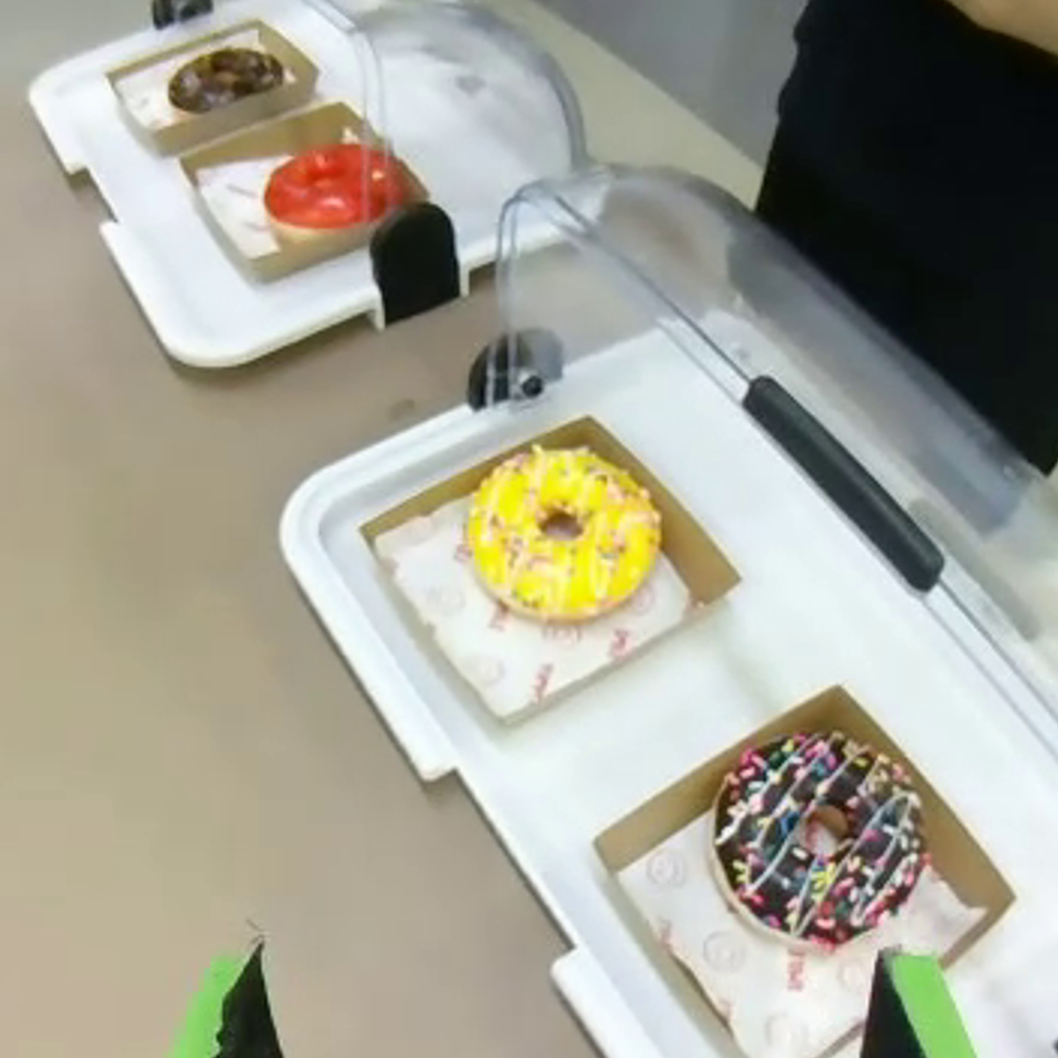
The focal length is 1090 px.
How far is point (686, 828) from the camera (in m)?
0.482
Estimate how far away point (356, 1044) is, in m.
0.438
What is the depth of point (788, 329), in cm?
39.6
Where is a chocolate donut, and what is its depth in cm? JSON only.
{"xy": [819, 819], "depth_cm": 44.8}
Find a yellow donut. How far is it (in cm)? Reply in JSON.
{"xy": [563, 533], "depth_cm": 53.7}
